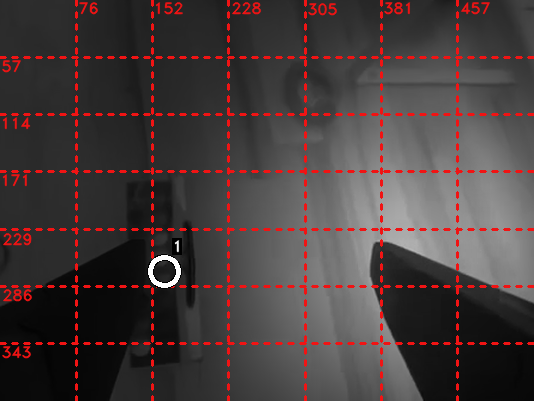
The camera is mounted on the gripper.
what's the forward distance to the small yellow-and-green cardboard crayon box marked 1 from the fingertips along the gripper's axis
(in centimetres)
3.3
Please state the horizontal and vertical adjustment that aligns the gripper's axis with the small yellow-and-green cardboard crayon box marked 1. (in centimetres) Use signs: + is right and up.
[-3.6, -2.7]
